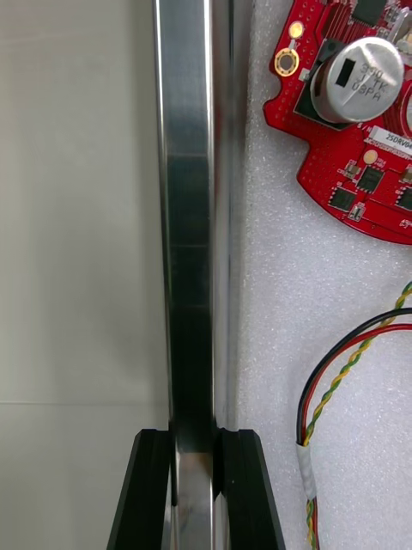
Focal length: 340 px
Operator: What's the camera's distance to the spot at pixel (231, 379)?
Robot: Around 0.12 meters
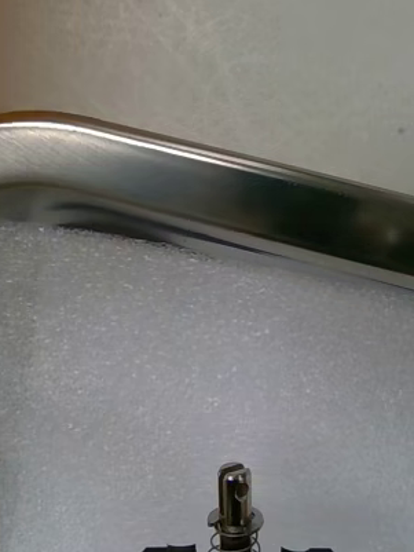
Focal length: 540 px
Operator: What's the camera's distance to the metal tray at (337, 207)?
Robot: Around 0.09 meters
